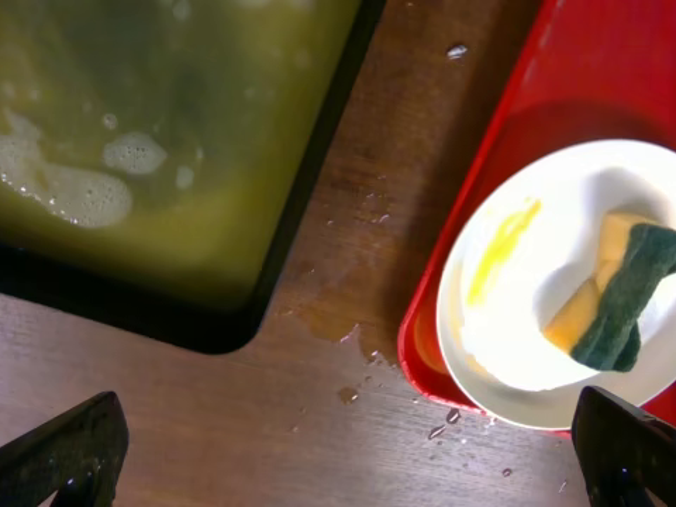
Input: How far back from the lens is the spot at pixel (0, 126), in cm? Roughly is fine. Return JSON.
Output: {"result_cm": 23}
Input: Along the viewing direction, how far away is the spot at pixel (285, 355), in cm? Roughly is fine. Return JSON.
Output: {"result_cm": 29}
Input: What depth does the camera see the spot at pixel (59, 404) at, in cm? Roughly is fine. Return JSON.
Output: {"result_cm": 29}
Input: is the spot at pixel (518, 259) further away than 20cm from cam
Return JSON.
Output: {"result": true}
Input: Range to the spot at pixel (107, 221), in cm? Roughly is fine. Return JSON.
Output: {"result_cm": 25}
